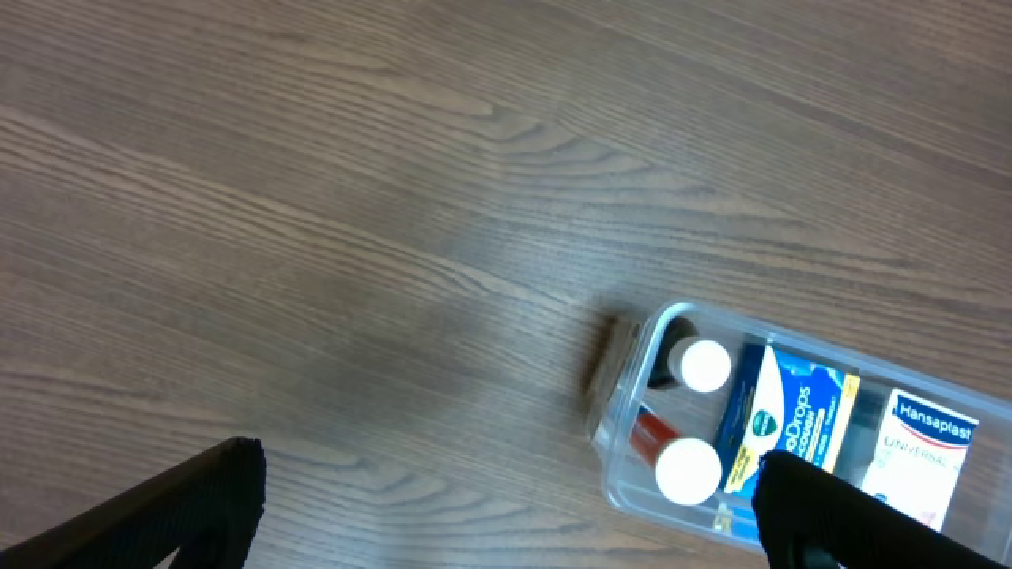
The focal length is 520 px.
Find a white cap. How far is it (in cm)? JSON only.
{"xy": [687, 468], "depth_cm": 26.1}
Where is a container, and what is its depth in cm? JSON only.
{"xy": [718, 520], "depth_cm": 32.4}
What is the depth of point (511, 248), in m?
0.39
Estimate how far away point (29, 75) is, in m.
0.36
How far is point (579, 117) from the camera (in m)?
0.40
